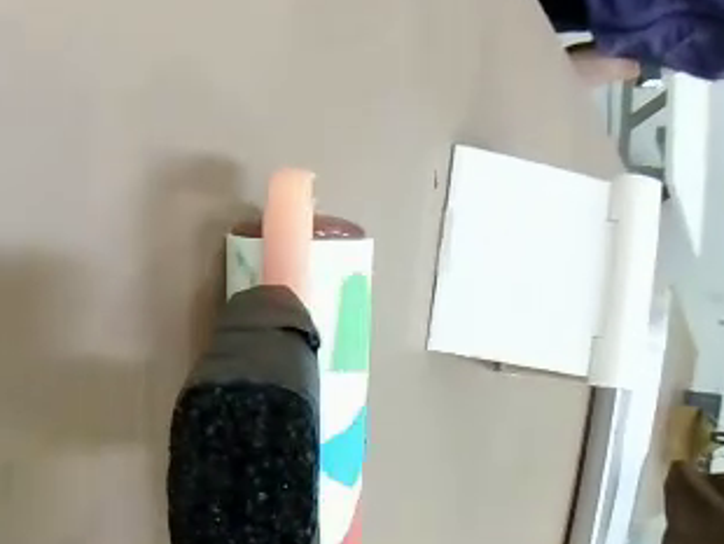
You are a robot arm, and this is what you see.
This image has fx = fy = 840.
From the lens, the spot at x=631, y=113 is about 1.469 m away.
From the camera's viewpoint, the farther of the spot at x=648, y=26 and the spot at x=475, y=363 is the spot at x=648, y=26.
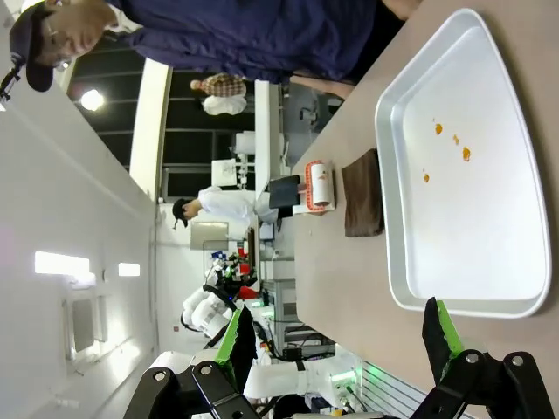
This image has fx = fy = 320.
From the lens, the spot at x=37, y=217 is about 1.954 m away.
From the camera's viewpoint, the farther of the spot at x=258, y=310 and the metal tray at x=472, y=219 is the spot at x=258, y=310.
